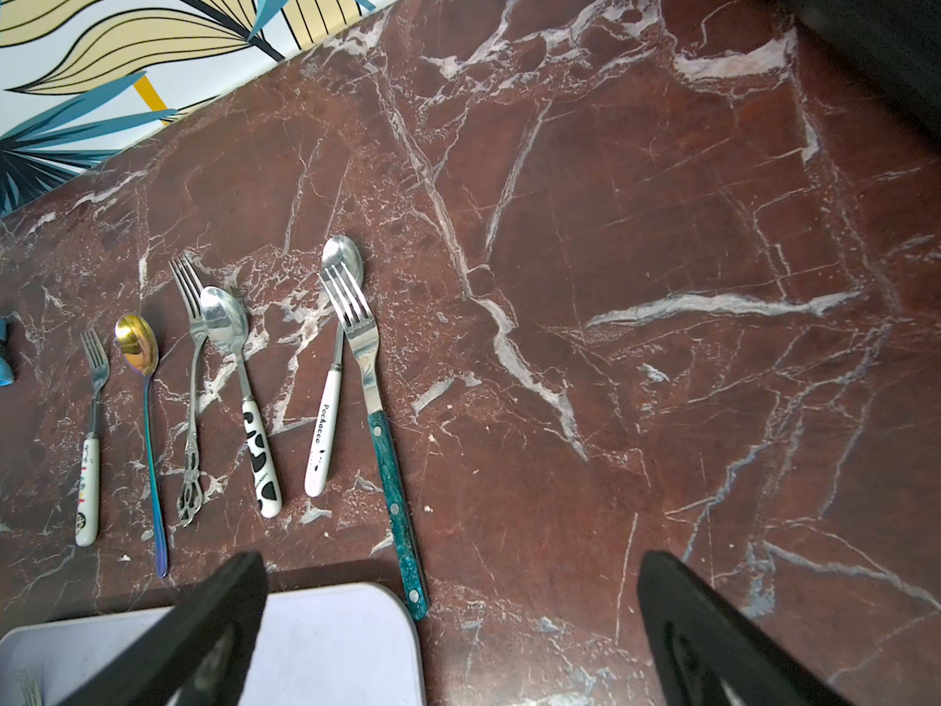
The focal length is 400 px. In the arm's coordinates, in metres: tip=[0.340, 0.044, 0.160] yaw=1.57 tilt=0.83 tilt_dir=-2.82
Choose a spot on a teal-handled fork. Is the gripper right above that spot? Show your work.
Teal-handled fork: pixel (357, 319)
Where the gripper would land: (534, 520)
Error right in the image: about -0.120 m
Error up in the image: about 0.125 m
Image right, in the arm's axes = (cos(yaw), sin(yaw)) = (cos(1.57), sin(1.57)) = (0.001, 1.000)
Image up, in the arm's axes = (-sin(yaw), cos(yaw)) = (-1.000, 0.001)
Move = error right * image right + error up * image up = -0.120 * (0.001, 1.000) + 0.125 * (-1.000, 0.001) = (-0.125, -0.120) m
Target = tip + move = (0.340, 0.044) + (-0.125, -0.120) = (0.215, -0.076) m
Length of the move = sqrt((-0.125)^2 + (-0.120)^2) = 0.173 m
Lined up (within 0.02 m)? 0.173 >= 0.02, so no
